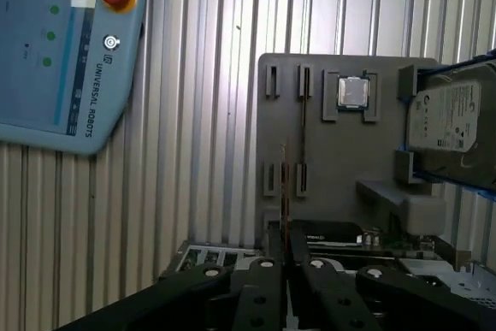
Prompt: Horizontally in the photo, is the path from the blue teach pendant to the small square chip to the right or to the left?
Response: Right

Prompt: To get the small square chip onto the blue teach pendant, is the required image direction down or up?
Response: Up

Prompt: Is the small square chip too wide for the robot's fingers, which open to 7 centimetres? Return a boolean.
Response: False

